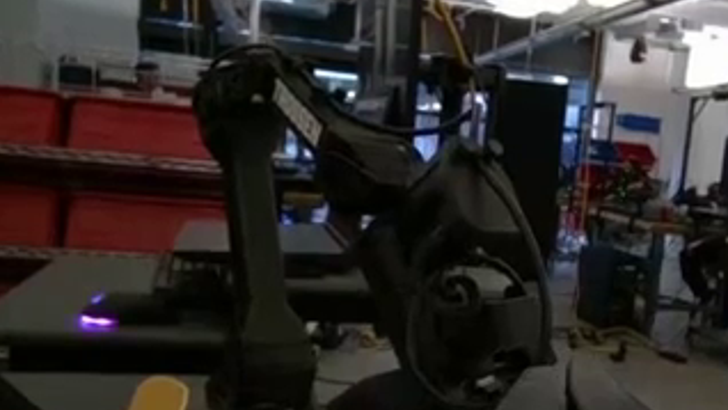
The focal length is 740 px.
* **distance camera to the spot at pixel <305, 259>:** 110.4 centimetres
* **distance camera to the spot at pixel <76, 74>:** 502.7 centimetres
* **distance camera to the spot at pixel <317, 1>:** 565.2 centimetres
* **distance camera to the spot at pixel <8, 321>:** 102.8 centimetres
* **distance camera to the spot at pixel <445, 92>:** 144.3 centimetres
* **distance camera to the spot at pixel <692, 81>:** 551.9 centimetres
